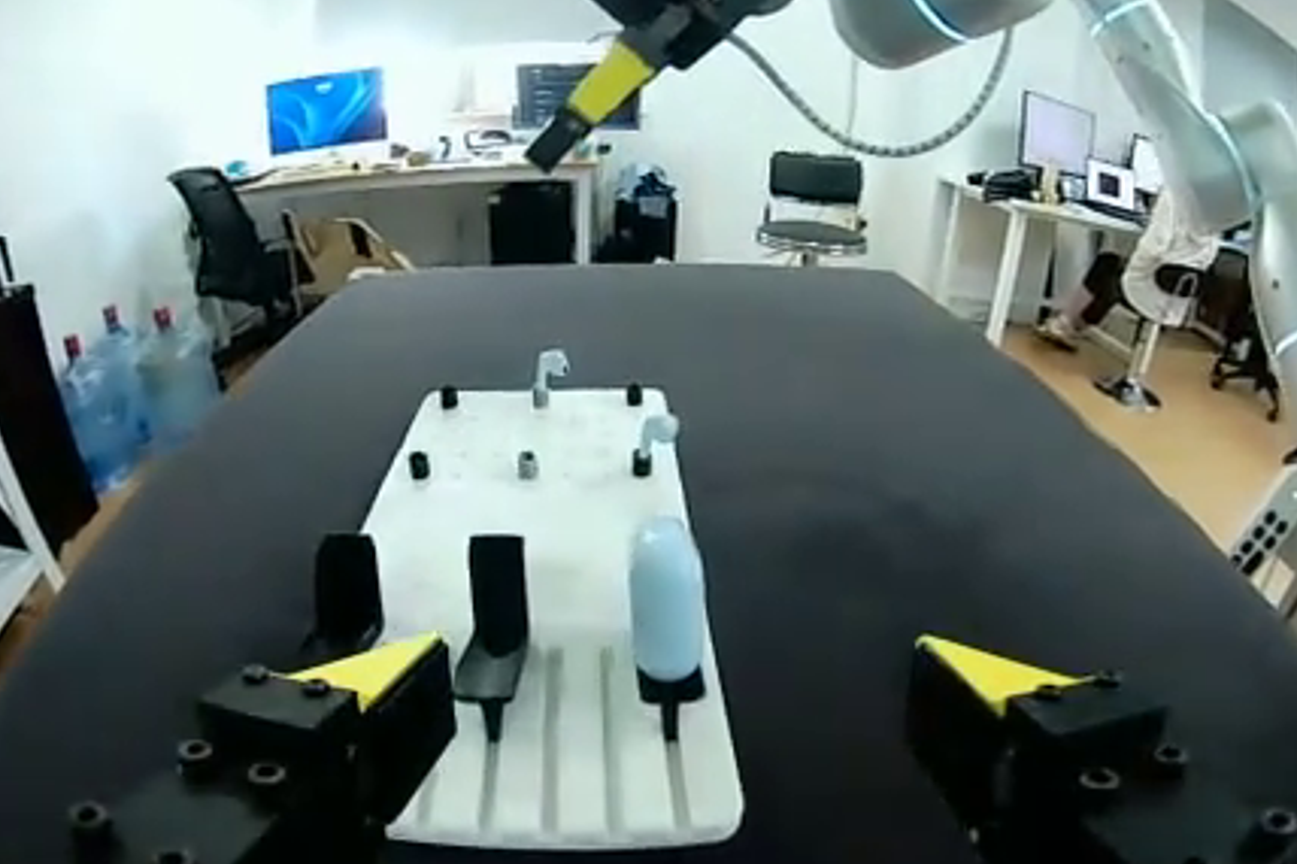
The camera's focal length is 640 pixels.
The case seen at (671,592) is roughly 0.022m across.
